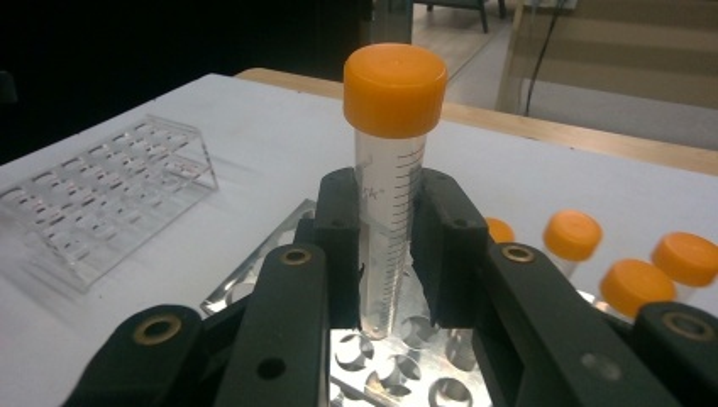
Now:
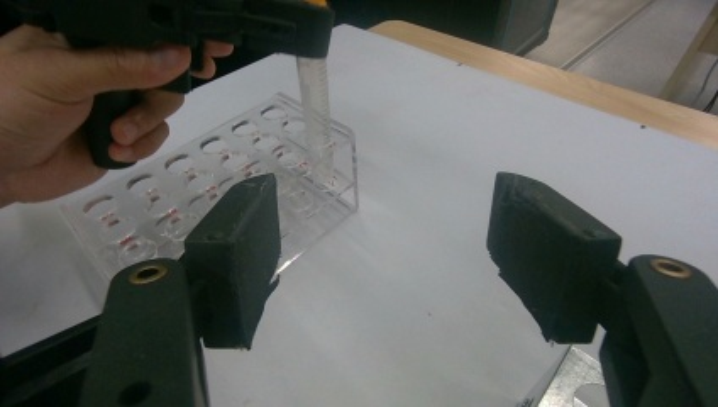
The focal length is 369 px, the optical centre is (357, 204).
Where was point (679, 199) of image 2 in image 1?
[428, 153]
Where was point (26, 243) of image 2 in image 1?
out of view
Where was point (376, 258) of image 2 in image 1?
[231, 214]
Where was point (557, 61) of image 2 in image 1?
hidden
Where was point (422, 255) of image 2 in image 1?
[263, 207]
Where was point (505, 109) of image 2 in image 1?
[328, 117]
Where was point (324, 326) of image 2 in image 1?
[193, 256]
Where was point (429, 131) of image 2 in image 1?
[273, 137]
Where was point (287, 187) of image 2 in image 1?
[155, 168]
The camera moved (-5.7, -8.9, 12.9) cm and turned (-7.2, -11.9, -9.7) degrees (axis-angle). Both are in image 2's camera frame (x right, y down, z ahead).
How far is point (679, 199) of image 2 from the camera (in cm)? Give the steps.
Match in image 1: (428, 153)
Lens distortion: small
Corrected for the turn = (428, 153) rotated by (7.2, 11.9, 9.7) degrees = (527, 120)
Parallax in x = 527 - 679 = -152 px
Pixels from centre = 527 - 357 = 170 px
Depth = (focal length * move right - pixels from centre * move ahead) / parallax = (369 * (-5.7) - 170 * 12.9) / (-152) = (-2103.3 - 2193) / (-152) = -4296.3 / (-152) = 28.3 cm
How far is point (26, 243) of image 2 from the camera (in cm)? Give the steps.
Match in image 1: out of view, so can't triangulate
Estimated depth ≈ 27.0 cm
